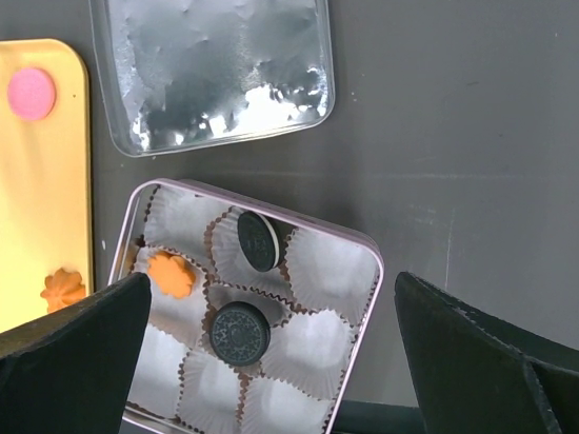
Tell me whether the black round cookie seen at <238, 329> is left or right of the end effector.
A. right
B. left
B. left
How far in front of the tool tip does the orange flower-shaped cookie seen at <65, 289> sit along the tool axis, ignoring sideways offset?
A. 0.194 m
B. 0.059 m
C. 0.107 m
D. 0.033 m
C. 0.107 m
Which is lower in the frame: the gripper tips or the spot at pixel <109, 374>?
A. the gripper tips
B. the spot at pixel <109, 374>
B. the spot at pixel <109, 374>
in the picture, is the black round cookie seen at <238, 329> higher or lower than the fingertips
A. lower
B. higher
A. lower
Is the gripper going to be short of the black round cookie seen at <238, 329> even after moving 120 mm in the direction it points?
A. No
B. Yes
A. No
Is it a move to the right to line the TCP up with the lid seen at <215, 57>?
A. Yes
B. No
B. No
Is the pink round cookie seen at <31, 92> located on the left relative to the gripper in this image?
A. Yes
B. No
A. Yes
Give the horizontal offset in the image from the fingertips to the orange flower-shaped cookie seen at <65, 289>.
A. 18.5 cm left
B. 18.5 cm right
A. 18.5 cm left
